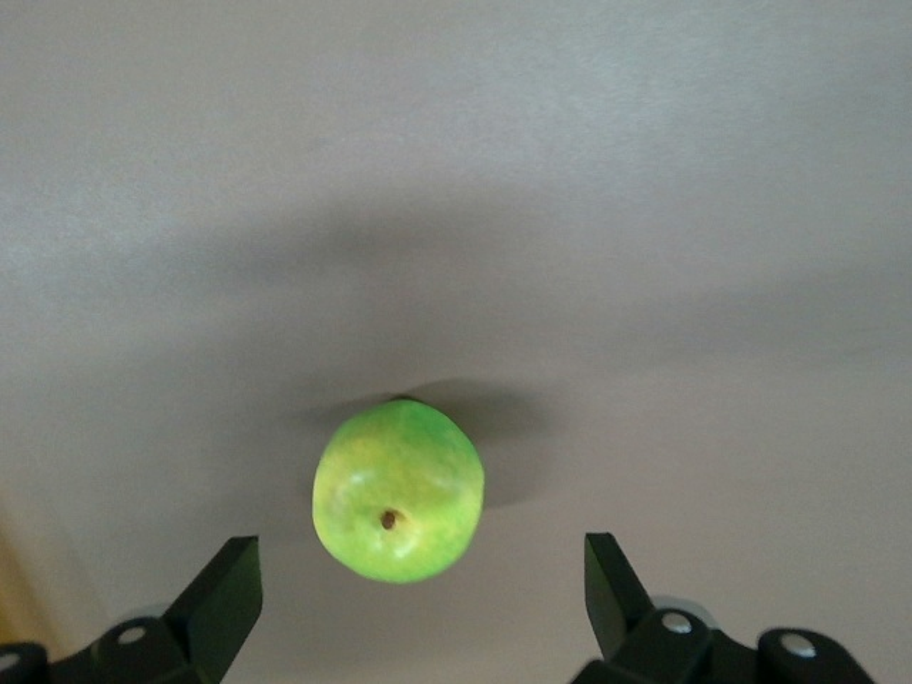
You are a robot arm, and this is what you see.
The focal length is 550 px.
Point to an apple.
(x=398, y=489)
